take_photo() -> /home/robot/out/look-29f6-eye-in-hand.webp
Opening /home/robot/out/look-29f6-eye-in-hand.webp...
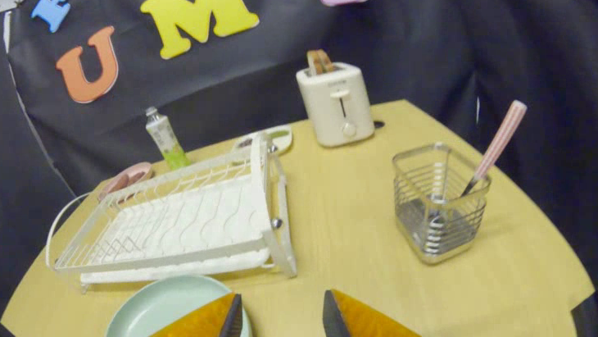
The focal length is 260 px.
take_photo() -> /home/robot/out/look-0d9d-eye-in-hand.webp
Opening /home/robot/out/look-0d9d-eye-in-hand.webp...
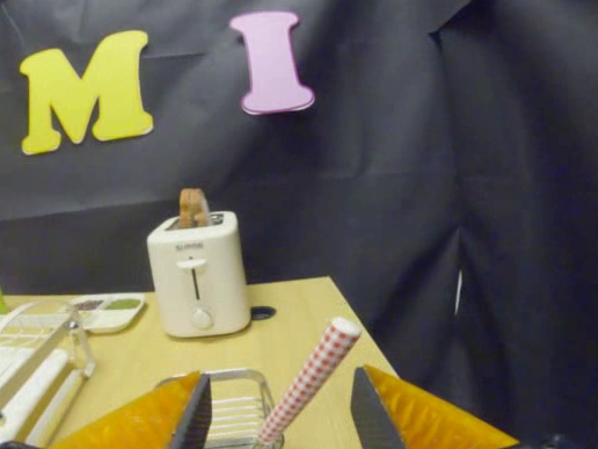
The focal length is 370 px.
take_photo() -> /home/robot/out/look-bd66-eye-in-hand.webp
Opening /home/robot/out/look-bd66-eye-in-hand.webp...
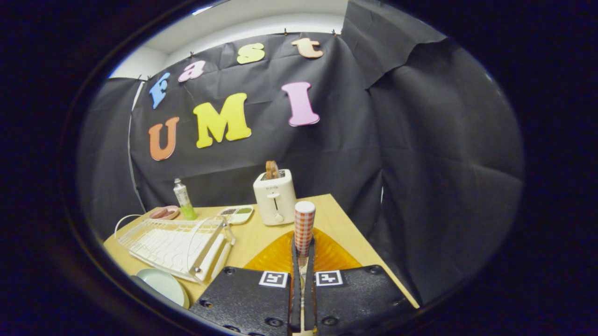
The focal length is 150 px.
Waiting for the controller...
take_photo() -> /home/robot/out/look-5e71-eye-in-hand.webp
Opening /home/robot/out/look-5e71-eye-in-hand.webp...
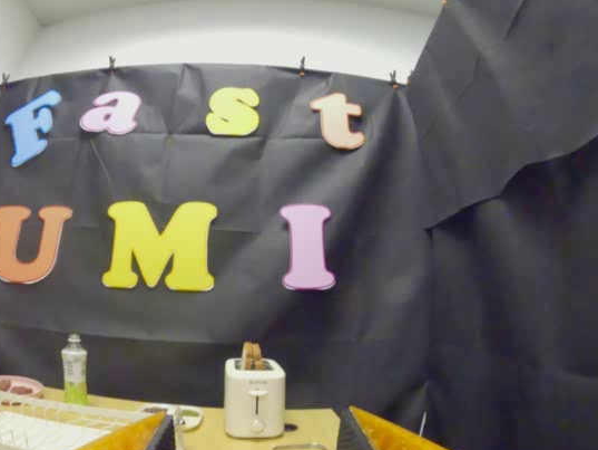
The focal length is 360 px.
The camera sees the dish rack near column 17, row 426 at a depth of 38.7 centimetres.
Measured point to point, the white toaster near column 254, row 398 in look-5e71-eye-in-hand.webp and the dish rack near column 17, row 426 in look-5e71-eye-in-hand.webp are 48.2 centimetres apart.
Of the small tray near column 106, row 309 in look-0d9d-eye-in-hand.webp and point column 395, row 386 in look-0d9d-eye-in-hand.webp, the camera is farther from the small tray near column 106, row 309 in look-0d9d-eye-in-hand.webp.
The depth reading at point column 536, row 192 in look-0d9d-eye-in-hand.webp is 55.8 centimetres.
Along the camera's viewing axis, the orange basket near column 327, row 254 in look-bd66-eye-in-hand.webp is 9.4 centimetres out.
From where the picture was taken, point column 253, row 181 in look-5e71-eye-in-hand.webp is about 120.7 centimetres away.
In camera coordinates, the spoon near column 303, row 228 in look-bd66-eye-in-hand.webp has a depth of 9.9 centimetres.
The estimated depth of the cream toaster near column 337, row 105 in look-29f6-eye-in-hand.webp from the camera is 49.3 centimetres.
